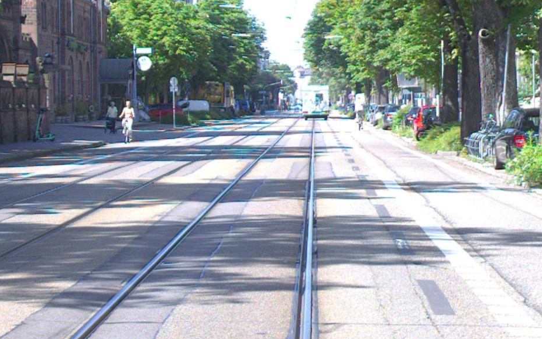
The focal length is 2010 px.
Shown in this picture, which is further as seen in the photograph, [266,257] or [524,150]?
[524,150]

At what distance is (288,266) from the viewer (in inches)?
735

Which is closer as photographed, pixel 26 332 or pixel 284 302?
pixel 26 332

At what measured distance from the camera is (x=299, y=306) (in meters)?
15.1

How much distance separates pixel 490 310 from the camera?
14.9m

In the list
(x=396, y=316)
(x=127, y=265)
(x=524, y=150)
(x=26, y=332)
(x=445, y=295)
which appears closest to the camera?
(x=26, y=332)

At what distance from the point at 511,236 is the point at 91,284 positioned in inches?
292

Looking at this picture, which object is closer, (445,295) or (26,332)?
(26,332)

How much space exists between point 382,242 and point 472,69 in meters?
51.8

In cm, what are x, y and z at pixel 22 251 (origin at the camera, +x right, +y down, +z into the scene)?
(-255, 84, 2073)

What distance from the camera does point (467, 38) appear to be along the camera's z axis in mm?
72679

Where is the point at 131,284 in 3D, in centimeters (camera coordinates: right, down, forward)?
(-117, 96, 1696)

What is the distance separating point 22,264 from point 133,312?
14.7 feet

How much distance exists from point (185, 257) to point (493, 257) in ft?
10.1

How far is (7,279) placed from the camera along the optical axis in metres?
17.4

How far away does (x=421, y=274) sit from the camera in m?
18.0

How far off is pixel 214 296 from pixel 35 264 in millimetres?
3669

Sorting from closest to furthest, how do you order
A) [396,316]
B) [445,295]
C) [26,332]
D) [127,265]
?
[26,332] < [396,316] < [445,295] < [127,265]

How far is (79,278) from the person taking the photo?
57.3 feet

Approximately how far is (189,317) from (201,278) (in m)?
3.15

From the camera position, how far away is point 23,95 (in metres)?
71.5

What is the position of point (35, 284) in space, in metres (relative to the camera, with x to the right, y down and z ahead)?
(-1.95, 0.95, 16.74)

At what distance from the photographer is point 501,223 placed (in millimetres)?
25177
